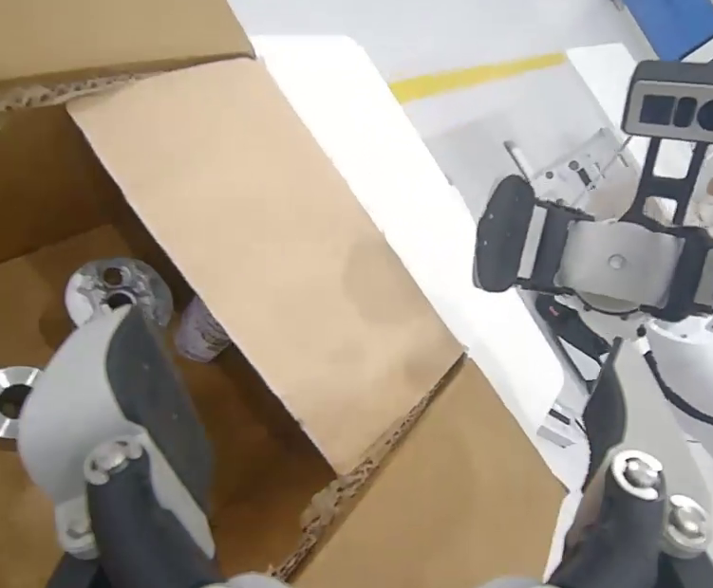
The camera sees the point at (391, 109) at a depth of 64.7 cm.
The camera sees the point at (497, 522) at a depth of 25.3 cm.
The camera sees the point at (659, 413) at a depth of 9.2 cm.
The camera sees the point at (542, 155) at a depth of 254.2 cm.
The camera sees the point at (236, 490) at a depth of 32.2 cm.
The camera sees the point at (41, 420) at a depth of 7.8 cm.
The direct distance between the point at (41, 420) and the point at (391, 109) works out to 64.3 cm.
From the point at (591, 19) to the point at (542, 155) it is 282.9 cm.
